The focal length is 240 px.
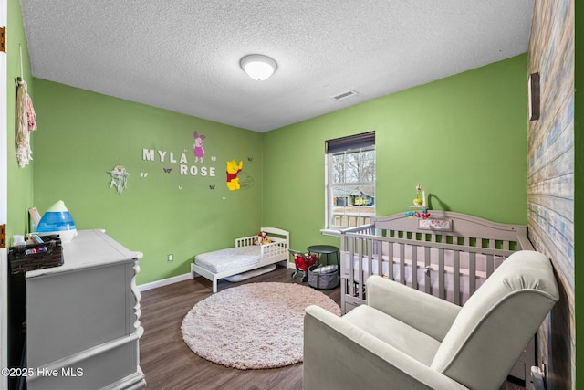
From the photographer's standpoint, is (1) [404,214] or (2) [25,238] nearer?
(2) [25,238]

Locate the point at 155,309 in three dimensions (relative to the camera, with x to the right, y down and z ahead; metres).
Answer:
(-1.47, 1.23, 2.61)

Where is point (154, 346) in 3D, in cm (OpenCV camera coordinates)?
(-112, 123, 197)

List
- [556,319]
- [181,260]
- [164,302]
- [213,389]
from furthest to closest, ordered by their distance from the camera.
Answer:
1. [181,260]
2. [164,302]
3. [213,389]
4. [556,319]

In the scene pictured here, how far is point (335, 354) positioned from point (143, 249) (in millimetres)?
2929

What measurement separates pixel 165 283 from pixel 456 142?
12.8ft

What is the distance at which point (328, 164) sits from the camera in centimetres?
368

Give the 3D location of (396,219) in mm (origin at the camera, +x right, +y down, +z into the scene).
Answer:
(1210, 285, 2807)

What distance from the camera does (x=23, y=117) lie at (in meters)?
1.33

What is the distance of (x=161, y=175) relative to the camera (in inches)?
130

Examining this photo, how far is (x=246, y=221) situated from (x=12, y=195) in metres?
3.18

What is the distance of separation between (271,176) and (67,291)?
3.34m

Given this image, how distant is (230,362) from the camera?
177 centimetres

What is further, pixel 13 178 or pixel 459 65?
pixel 459 65

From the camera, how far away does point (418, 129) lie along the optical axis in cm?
271

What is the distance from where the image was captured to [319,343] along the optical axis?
1.18 m

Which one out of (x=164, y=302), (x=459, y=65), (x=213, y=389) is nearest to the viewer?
(x=213, y=389)

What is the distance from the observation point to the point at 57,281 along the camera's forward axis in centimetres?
121

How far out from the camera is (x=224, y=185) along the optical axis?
3947 millimetres

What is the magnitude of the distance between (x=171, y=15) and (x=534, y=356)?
3.25 metres

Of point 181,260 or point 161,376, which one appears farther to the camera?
point 181,260

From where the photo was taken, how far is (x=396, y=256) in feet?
8.61

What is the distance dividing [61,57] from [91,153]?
3.37 ft
